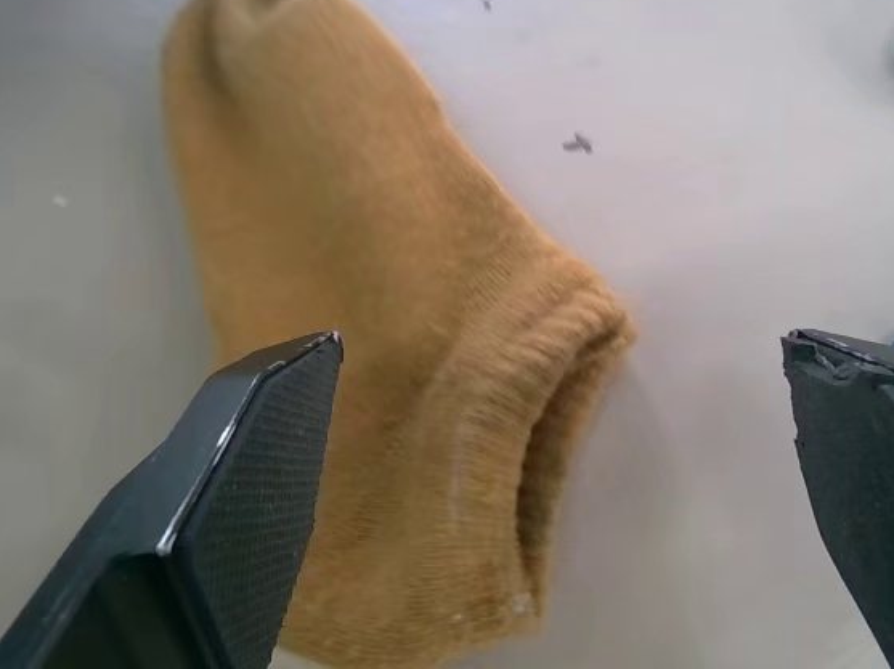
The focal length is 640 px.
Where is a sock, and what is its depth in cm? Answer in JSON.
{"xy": [345, 212], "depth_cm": 13.8}
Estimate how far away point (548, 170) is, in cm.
18.5
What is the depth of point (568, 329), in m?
0.119
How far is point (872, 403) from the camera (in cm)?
7.4
